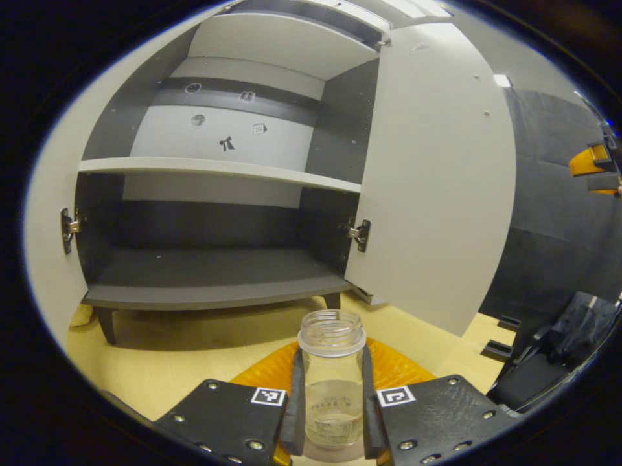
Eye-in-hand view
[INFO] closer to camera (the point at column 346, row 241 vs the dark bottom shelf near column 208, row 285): the dark bottom shelf near column 208, row 285
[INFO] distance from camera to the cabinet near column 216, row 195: 0.468 metres
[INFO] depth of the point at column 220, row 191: 0.471 metres
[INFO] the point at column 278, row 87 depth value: 0.463 metres
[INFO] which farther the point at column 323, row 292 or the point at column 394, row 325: the point at column 394, row 325
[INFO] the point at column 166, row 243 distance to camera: 0.430 metres
